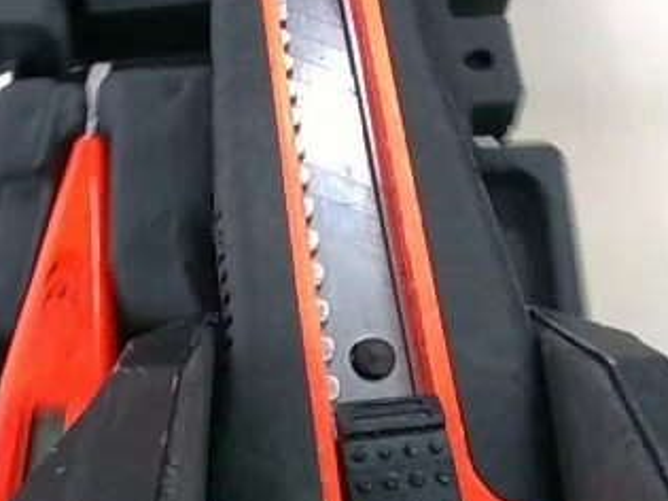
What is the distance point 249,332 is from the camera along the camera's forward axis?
0.10 metres

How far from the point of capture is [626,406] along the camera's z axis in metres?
0.08

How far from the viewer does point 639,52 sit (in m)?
0.18

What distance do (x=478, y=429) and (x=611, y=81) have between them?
0.10 metres

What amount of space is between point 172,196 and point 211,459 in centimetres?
5.3

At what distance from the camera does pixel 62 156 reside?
0.480 ft

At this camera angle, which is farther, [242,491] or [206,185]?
[206,185]

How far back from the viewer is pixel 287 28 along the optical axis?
14.5 centimetres

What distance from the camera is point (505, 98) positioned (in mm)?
128

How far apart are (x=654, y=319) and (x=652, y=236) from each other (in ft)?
0.06

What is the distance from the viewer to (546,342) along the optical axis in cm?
10.0

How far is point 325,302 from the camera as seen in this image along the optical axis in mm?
112

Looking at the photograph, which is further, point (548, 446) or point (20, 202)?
point (20, 202)

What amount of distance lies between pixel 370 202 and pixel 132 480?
0.213 feet

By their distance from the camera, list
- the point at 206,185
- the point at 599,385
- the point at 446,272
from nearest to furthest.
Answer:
the point at 599,385
the point at 446,272
the point at 206,185

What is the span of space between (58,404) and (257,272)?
0.04 m

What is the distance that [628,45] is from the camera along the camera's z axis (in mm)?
178

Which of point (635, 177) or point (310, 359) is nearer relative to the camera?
point (310, 359)

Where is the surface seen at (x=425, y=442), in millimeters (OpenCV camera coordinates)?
(10, 22, 95)

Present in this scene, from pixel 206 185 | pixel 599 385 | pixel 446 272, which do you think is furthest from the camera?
pixel 206 185

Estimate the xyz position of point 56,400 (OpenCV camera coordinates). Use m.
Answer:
(-0.039, 0.021, 0.116)

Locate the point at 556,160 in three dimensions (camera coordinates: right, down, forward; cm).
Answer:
(3.1, -1.2, 11.7)
